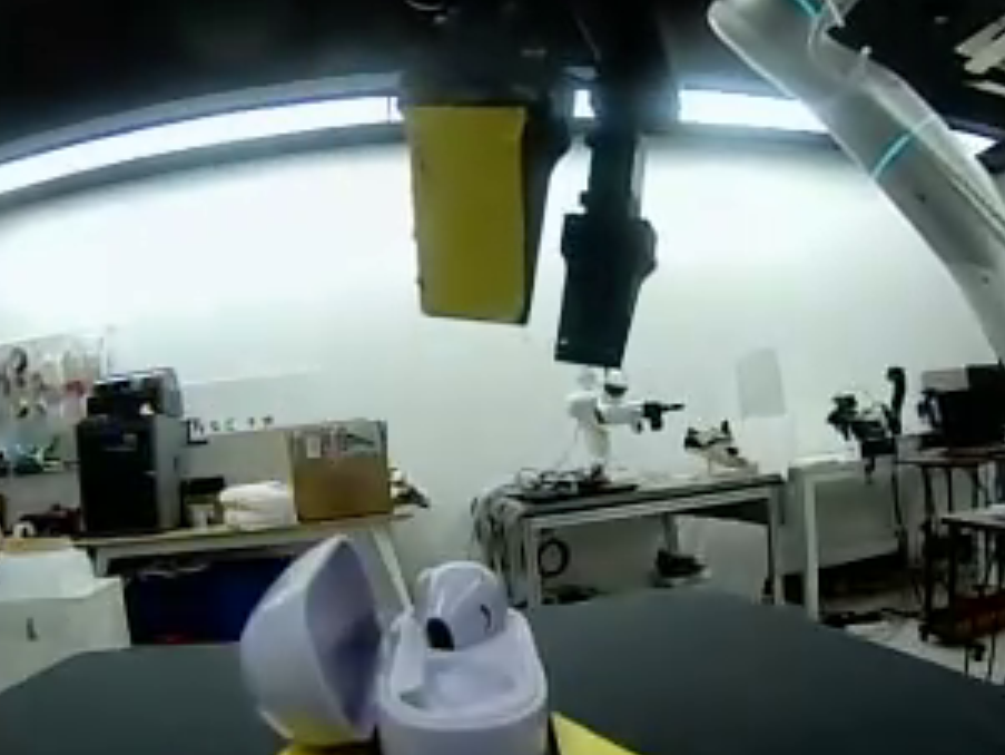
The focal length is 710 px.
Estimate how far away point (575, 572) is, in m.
3.077
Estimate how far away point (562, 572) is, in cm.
284.9
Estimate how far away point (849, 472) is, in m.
2.686
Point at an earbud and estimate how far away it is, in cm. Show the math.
Pixel: (462, 599)
Edge pixels: (419, 617), (501, 590)
Apparent size = √((501 - 419)² + (617 - 590)²) = 86 px
True size ≈ 1.4 cm
Depth = focal length · true size / apparent size = 710 · 1.4 / 86 = 11.6 cm
